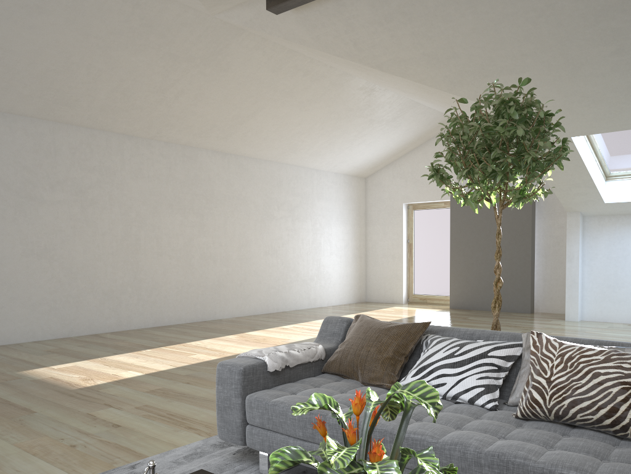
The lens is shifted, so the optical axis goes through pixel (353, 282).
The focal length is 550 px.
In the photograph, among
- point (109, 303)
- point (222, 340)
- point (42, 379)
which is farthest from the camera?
point (109, 303)

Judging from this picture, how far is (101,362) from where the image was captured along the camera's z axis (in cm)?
547

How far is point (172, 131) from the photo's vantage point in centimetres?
802

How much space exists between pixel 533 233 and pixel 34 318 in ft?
25.9

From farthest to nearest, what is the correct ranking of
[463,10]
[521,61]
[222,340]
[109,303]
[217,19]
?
[109,303]
[222,340]
[217,19]
[521,61]
[463,10]

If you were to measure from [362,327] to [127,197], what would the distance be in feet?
19.6

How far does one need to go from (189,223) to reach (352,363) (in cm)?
644

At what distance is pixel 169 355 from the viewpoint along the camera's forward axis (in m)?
5.83

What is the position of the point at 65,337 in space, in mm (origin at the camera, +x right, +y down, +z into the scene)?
(-3761, 716, 7148)

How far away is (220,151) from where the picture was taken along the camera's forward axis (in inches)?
356

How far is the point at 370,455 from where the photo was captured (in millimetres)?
1080

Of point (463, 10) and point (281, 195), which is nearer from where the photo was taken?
point (463, 10)

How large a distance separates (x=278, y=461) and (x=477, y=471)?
103 centimetres

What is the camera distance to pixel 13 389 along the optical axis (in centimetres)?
438

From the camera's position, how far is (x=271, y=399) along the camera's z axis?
252cm

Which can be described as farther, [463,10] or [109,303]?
[109,303]

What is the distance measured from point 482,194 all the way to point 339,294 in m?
8.69

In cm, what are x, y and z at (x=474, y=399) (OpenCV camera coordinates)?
(52, 51, 236)

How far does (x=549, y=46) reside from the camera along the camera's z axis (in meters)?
5.33

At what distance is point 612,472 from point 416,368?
108 cm

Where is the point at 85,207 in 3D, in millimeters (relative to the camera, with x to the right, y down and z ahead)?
(-3573, -997, 7307)

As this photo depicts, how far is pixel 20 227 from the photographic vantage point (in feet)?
21.9

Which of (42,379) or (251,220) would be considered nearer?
(42,379)
